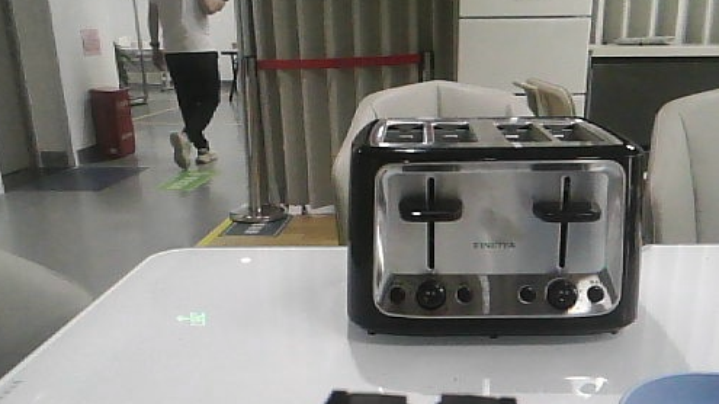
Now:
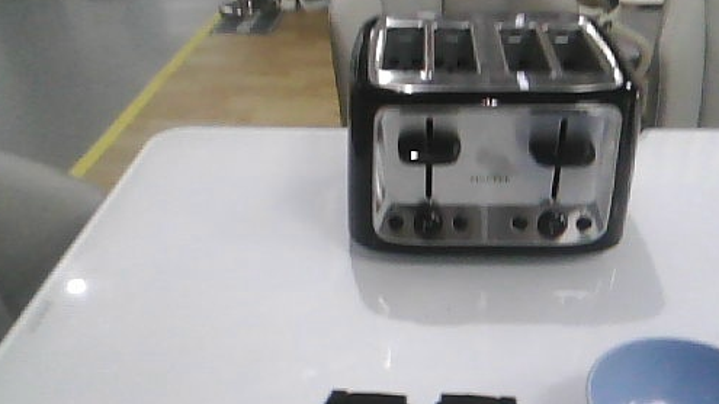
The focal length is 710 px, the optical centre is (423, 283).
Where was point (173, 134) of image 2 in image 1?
[171, 251]
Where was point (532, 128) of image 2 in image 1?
[534, 187]
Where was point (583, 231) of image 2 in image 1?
[595, 303]
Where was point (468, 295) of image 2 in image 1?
[476, 367]
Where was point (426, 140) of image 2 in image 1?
[428, 201]
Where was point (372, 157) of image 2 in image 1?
[373, 225]
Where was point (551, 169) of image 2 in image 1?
[556, 232]
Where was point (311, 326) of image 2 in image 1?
[302, 394]
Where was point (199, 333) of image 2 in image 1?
[176, 403]
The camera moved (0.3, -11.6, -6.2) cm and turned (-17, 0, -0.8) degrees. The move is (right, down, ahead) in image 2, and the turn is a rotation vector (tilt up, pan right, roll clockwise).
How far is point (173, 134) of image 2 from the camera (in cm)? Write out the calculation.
In image 1: (171, 251)
Lens distortion: small
With the camera's turn undone = (171, 251) rotated by (17, 0, 0.8) degrees = (158, 27)
Shift in y = 27 − 134 = -107 px
Pixels from centre = 27 − 283 = -256 px
Depth = (focal length × move down − pixels from centre × move ahead) ÷ shift = (710 × (-11.6) − (-256) × (-6.2)) ÷ (-107) = (-8236 − 1587.2) ÷ (-107) = -9823.2 ÷ (-107) = 91.8 cm
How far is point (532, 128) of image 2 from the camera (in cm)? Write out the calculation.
In image 1: (534, 187)
Lens distortion: small
With the camera's turn undone = (534, 187) rotated by (17, 0, 0.8) degrees = (547, -42)
Shift in y = -42 − 128 = -170 px
Pixels from centre = -42 − 283 = -325 px
Depth = (focal length × move down − pixels from centre × move ahead) ÷ shift = (710 × (-11.6) − (-325) × (-6.2)) ÷ (-170) = (-8236 − 2015) ÷ (-170) = -10251 ÷ (-170) = 60.3 cm
